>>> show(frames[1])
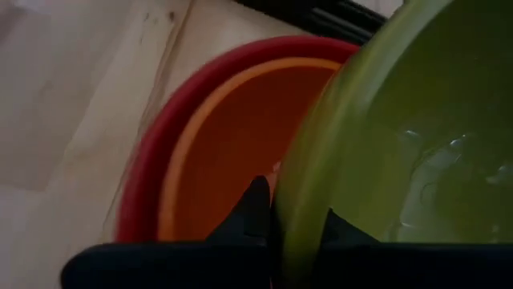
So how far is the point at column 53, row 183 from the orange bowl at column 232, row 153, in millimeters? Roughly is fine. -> Around 146 millimetres
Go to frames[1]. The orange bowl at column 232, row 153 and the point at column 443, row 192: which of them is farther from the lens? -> The orange bowl at column 232, row 153
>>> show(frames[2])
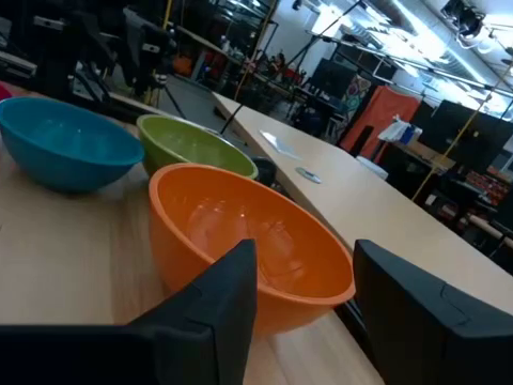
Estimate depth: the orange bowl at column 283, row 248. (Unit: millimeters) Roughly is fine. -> Around 411 millimetres
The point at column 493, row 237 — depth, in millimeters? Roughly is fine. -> Around 2435 millimetres
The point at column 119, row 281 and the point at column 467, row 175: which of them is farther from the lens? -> The point at column 467, row 175
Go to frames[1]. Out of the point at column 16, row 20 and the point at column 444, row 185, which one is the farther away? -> The point at column 16, row 20
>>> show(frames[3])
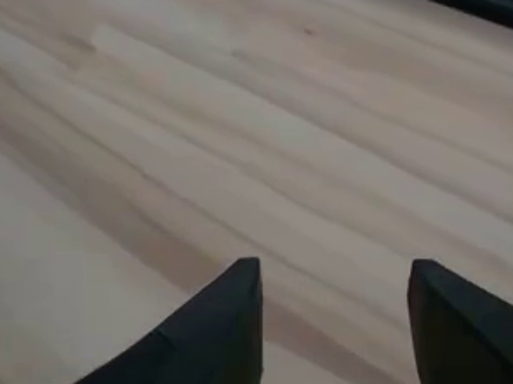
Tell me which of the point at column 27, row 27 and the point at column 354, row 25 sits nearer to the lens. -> The point at column 354, row 25
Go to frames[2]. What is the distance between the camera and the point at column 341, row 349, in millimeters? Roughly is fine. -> Around 386 millimetres
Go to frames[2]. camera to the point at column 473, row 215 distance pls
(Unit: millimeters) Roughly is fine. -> Around 2584 millimetres
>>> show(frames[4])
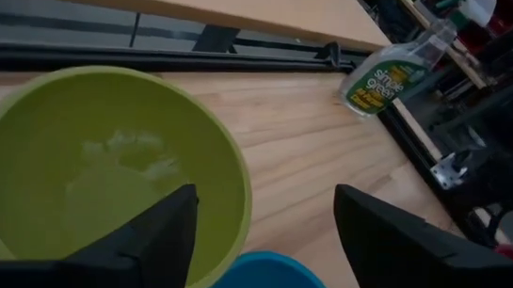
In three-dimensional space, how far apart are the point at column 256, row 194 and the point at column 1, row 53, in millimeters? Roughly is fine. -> Around 300 millimetres
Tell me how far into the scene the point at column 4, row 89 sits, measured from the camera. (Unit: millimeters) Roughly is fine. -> Around 272 millimetres
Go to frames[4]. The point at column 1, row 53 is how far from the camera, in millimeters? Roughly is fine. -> Around 275 millimetres
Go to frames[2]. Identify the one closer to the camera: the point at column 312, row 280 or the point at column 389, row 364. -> The point at column 389, row 364
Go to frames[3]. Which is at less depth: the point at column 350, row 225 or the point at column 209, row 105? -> The point at column 350, row 225
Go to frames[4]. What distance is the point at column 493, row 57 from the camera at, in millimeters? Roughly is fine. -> Around 2814 millimetres
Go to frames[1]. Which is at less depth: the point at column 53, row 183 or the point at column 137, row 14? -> The point at column 53, row 183
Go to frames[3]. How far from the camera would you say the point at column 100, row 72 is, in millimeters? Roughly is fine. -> Around 469 millimetres
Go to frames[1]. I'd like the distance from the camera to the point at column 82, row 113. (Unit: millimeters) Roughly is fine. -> Around 224 millimetres
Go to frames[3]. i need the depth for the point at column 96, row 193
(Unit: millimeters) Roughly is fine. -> Around 418 millimetres
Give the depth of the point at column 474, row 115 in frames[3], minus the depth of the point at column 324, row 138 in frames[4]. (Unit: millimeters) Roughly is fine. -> -167 millimetres
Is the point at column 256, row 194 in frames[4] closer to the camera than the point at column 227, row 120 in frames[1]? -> No
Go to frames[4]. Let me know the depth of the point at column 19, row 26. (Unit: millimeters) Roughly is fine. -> Around 327 millimetres
